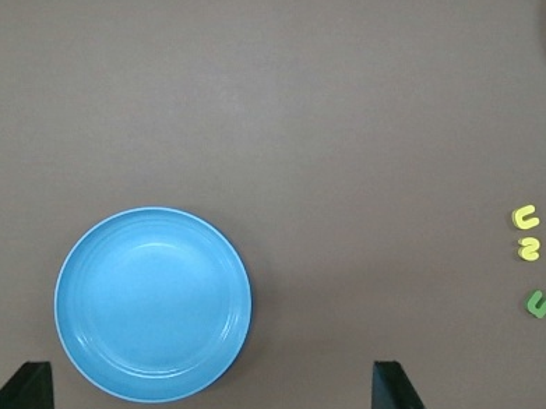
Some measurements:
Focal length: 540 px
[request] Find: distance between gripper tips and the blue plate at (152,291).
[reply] Around 41.4 centimeters
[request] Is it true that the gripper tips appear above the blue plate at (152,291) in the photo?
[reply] No
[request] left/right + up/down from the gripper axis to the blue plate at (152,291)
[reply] Left 9.0 centimeters, then down 10.0 centimeters
